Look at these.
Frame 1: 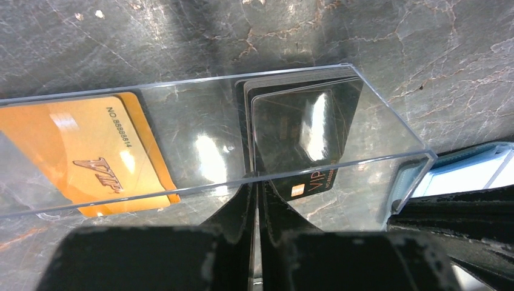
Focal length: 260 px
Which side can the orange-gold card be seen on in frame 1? left
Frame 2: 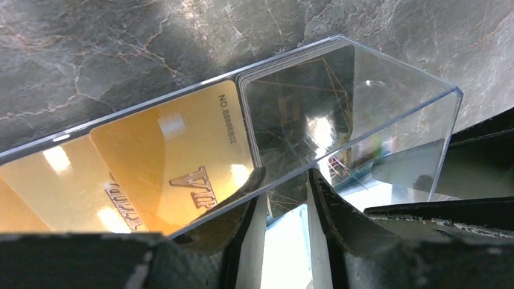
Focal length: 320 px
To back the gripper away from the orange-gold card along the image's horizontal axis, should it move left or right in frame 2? right
